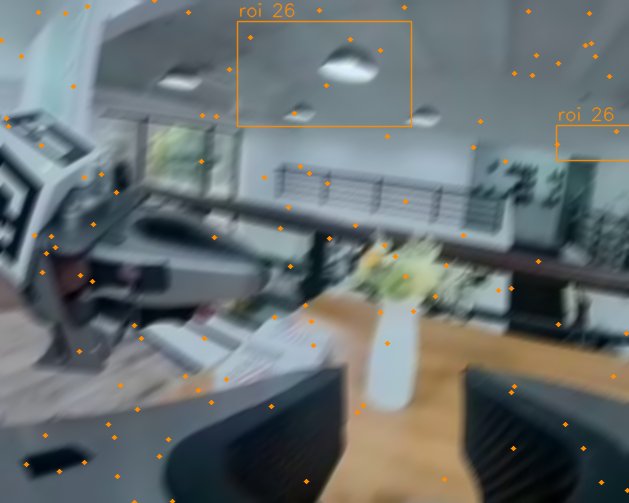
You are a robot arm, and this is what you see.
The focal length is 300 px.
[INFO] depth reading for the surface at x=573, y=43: 2.50 m
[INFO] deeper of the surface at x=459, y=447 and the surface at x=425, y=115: the surface at x=425, y=115
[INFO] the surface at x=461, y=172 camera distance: 5.31 m
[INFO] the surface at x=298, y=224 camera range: 1.22 m
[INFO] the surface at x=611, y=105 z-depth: 3.29 m
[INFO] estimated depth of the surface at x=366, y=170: 6.37 m
